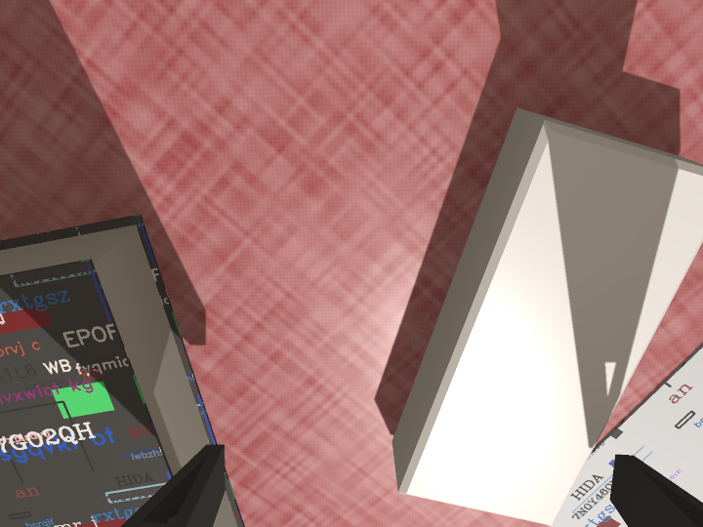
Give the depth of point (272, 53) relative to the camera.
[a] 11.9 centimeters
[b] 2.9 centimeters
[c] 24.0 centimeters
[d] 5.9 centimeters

a

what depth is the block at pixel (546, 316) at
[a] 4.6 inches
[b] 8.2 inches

a

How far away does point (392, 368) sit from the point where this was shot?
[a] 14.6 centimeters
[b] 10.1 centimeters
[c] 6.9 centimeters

a

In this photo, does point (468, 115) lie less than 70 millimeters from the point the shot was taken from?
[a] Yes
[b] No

b

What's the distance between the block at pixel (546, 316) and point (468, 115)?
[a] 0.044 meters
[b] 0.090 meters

a

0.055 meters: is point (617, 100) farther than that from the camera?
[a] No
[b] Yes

b

